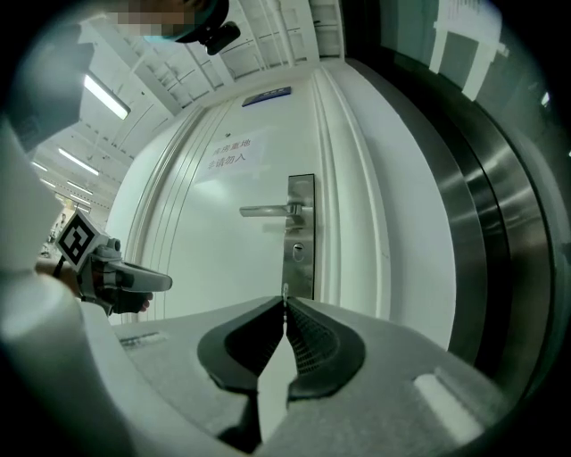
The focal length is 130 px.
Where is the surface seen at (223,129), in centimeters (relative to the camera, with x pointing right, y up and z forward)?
(-32.0, 49.5, 56.3)

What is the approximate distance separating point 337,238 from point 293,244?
0.094 metres

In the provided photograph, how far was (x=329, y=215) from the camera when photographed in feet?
0.866

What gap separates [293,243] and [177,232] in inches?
17.15

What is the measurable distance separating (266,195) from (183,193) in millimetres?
404

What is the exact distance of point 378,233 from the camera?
21.0 centimetres

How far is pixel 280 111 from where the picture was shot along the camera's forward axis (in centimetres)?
48.9

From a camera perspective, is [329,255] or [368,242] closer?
[368,242]

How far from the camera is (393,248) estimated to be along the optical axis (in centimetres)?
21.4

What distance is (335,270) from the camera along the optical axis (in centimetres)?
22.6

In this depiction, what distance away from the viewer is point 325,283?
0.741ft

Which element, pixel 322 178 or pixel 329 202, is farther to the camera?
pixel 322 178

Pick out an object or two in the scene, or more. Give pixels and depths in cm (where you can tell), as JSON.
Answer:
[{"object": "handle", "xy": [268, 212], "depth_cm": 27.1}, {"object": "keyhole", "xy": [298, 252], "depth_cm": 28.2}, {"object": "small key", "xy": [285, 290]}]

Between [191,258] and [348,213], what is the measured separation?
0.451 m

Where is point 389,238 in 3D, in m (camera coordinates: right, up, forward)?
(0.196, -0.022, 0.220)

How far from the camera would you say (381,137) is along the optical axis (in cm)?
29.4

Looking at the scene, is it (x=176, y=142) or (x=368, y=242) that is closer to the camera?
(x=368, y=242)

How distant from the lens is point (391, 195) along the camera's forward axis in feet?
0.798
